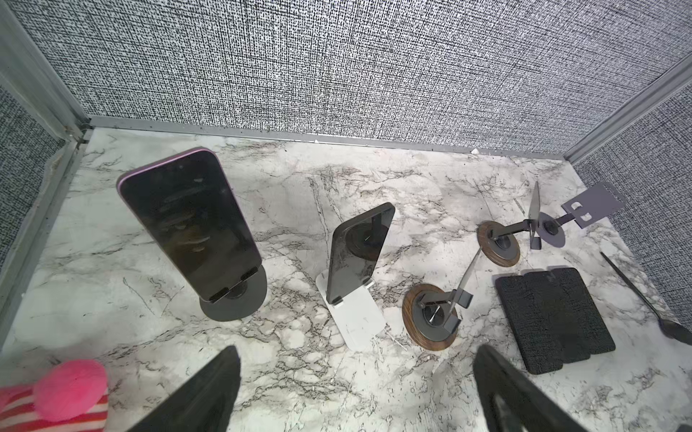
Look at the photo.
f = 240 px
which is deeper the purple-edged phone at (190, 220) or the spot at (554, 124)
spot at (554, 124)
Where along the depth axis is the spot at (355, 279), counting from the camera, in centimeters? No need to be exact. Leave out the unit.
31
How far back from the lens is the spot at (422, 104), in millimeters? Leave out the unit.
527
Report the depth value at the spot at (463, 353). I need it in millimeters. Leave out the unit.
371
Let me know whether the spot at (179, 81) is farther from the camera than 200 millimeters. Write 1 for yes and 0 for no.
1
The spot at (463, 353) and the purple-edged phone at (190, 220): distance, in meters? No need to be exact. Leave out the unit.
0.40
